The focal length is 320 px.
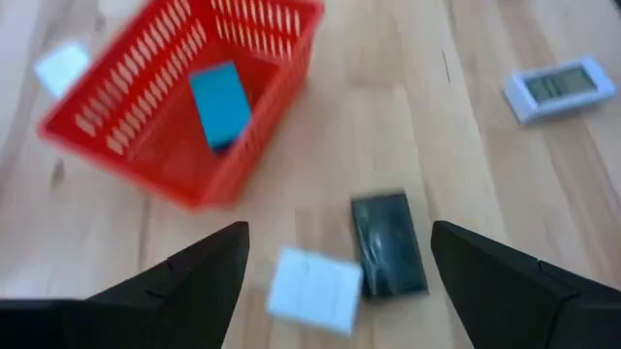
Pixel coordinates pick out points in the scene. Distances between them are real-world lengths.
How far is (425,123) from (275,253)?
14.0cm

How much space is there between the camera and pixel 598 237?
0.636ft

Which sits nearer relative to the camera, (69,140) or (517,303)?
(517,303)

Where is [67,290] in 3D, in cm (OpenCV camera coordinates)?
(-15.5, 7.2, 19.6)

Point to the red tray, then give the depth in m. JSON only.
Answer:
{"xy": [127, 145], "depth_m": 0.220}

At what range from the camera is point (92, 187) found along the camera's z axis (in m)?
0.220

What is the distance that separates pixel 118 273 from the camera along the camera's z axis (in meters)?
0.199

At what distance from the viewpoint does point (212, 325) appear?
78 mm

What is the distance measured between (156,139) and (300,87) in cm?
11.3

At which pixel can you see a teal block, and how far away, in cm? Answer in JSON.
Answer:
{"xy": [220, 103], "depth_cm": 21.8}

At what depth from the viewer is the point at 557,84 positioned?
217 mm

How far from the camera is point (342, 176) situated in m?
0.216

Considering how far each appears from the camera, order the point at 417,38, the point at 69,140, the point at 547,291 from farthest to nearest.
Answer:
1. the point at 417,38
2. the point at 69,140
3. the point at 547,291

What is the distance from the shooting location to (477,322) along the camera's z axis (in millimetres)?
81

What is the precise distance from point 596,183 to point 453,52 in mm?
136

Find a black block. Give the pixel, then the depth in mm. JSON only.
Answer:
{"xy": [387, 245], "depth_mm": 180}

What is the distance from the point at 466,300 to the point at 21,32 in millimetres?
392

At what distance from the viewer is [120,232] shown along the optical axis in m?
0.208

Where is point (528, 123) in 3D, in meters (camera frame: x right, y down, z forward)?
(0.155, -0.039, 0.224)

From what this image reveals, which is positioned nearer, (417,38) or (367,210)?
(367,210)
